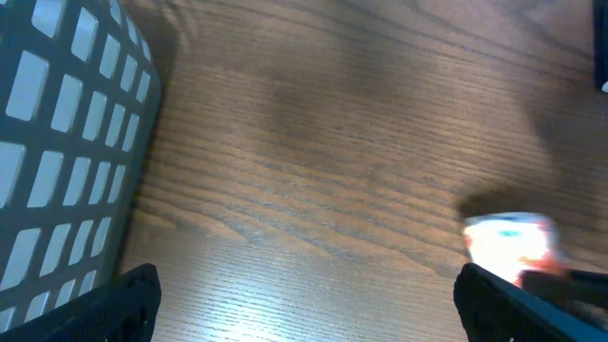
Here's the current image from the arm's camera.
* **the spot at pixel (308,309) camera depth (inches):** 9.9
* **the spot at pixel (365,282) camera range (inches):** 10.0
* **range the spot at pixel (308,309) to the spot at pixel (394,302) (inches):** 2.8
